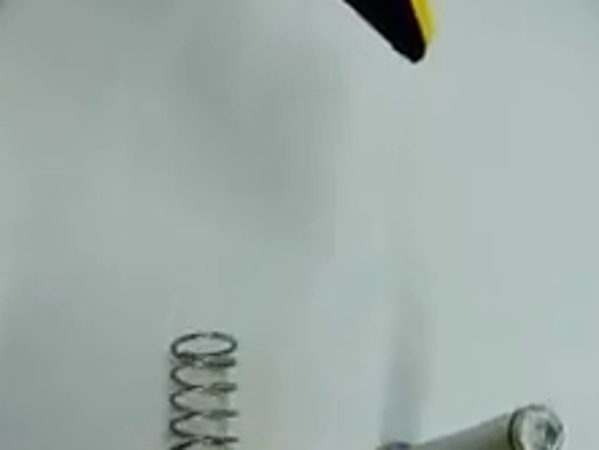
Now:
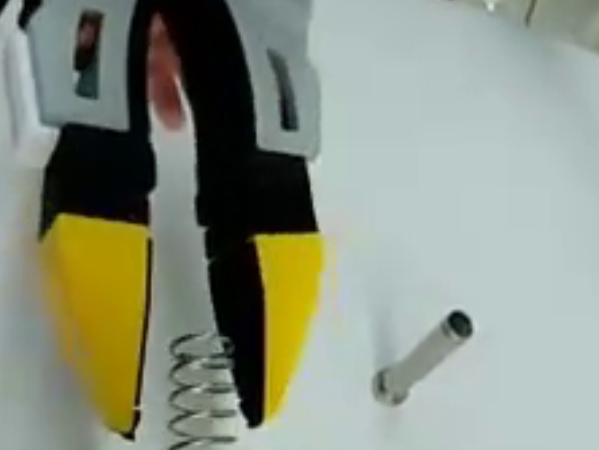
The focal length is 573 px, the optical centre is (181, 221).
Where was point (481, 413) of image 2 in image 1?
out of view
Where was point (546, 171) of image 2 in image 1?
out of view
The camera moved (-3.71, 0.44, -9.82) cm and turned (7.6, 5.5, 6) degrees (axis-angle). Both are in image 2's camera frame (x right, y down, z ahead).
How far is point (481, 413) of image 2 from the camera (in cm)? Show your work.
Same point in image 1: out of view, so can't triangulate
Depth by eye ≈ 22.2 cm
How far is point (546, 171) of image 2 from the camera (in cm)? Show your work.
Same point in image 1: out of view, so can't triangulate
Depth by eye ≈ 34.4 cm
